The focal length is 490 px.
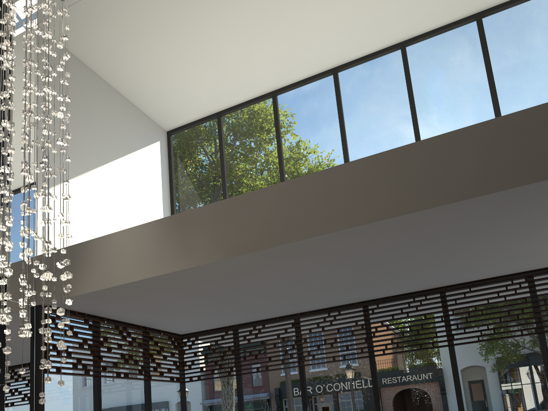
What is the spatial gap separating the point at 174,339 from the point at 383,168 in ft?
13.1

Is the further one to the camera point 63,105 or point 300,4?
point 300,4

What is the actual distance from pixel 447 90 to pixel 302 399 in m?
3.99

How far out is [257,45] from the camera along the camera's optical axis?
21.3 feet

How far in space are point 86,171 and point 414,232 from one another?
12.8 feet

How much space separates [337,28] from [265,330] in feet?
12.0

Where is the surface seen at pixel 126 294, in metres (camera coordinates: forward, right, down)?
(4.51, -1.38, 0.81)

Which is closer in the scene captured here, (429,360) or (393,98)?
(429,360)

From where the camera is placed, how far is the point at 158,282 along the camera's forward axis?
4.26 meters

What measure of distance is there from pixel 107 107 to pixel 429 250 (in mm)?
4499

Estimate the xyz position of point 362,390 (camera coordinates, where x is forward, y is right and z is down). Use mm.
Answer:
(5261, 1008, 2068)

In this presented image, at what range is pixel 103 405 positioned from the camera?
4.91 m

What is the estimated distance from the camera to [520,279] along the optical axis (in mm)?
5020

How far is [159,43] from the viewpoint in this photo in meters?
6.33

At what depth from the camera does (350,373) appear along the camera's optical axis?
5.39 m

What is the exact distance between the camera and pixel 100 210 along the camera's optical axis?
19.4 feet

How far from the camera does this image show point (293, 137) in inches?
271

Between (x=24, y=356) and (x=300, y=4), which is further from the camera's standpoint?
(x=300, y=4)

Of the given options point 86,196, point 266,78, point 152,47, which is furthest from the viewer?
point 266,78

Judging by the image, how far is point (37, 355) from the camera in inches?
172

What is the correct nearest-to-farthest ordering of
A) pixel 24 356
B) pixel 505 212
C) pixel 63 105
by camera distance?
1. pixel 505 212
2. pixel 63 105
3. pixel 24 356

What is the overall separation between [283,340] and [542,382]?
2.83 metres

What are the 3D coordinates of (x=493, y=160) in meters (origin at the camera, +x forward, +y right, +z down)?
(3.29, 1.41, -0.27)
